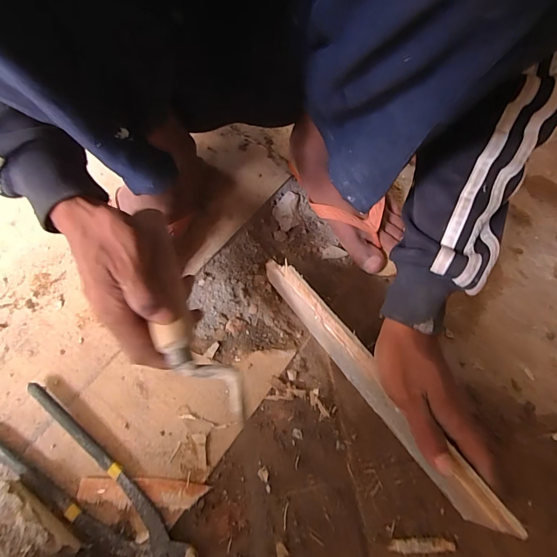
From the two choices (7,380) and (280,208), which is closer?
(7,380)

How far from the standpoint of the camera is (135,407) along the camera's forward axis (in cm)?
35.9

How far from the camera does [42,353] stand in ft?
1.232

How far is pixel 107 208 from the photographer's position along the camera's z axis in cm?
26.8

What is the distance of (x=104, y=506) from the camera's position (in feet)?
1.055

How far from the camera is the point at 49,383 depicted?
0.363 meters

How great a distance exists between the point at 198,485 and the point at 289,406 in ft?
0.339

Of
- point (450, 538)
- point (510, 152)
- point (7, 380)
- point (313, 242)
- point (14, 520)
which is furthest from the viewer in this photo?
point (313, 242)

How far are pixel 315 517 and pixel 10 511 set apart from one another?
0.241 meters

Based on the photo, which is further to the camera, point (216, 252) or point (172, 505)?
point (216, 252)

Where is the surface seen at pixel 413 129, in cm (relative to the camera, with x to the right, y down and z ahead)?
(8.3, -9.2, 21.7)

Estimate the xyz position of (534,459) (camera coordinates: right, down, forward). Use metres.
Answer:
(0.243, 0.170, 0.350)

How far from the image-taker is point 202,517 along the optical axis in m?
0.323

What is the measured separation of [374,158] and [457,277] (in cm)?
10.6

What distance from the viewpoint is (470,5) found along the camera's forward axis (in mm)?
138

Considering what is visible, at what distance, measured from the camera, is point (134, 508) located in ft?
1.050

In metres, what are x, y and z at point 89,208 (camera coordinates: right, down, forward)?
(-0.136, -0.052, 0.266)

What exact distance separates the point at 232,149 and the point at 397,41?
1.218 feet

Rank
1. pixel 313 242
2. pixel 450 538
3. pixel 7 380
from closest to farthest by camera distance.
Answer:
pixel 450 538 → pixel 7 380 → pixel 313 242

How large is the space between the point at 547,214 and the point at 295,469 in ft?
1.551

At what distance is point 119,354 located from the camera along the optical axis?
37.9cm

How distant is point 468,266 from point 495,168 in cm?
7.6
